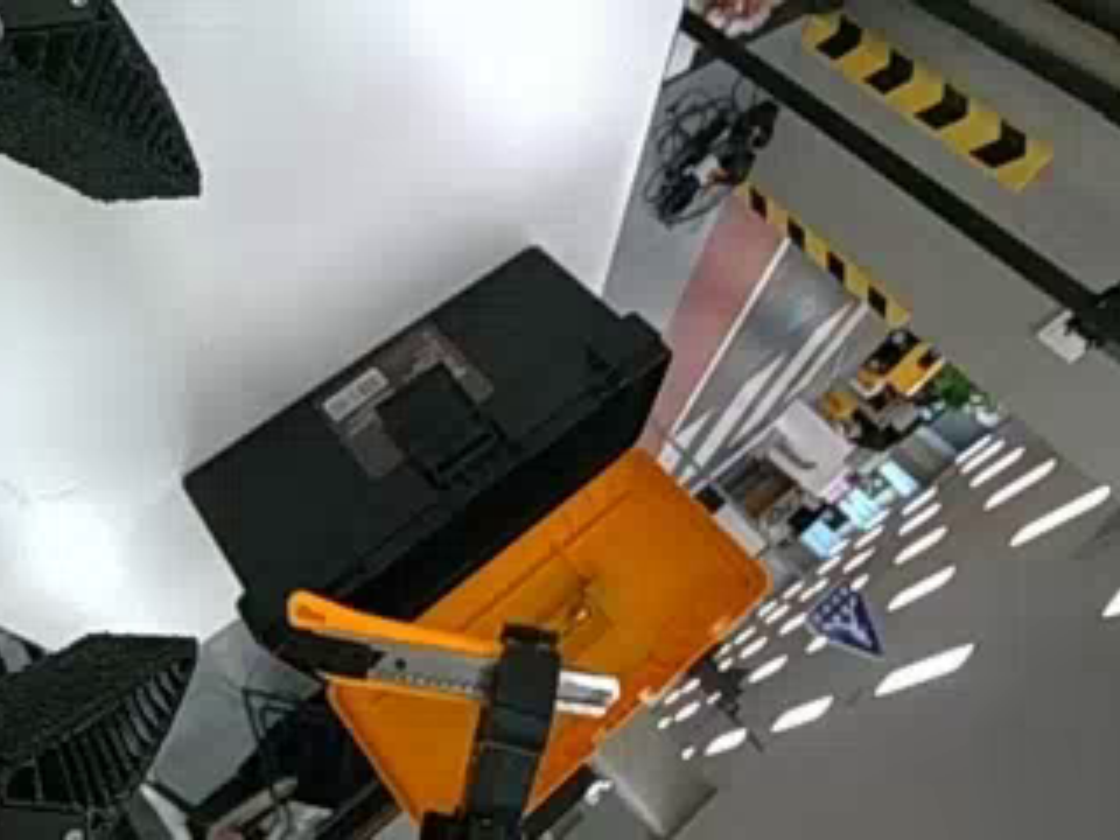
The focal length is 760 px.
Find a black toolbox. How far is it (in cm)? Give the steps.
Pixel: (404, 470)
Endpoints: (245, 583), (641, 319)
Apparent span = sqrt((641 - 245)**2 + (583 - 319)**2) = 476 px
True span ~ 33.4 cm
Depth = focal length * true span / apparent span = 760 * 33.4 / 476 = 53.3 cm
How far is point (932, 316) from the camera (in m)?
2.439
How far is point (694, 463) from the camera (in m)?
6.771
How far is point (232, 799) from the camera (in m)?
4.082
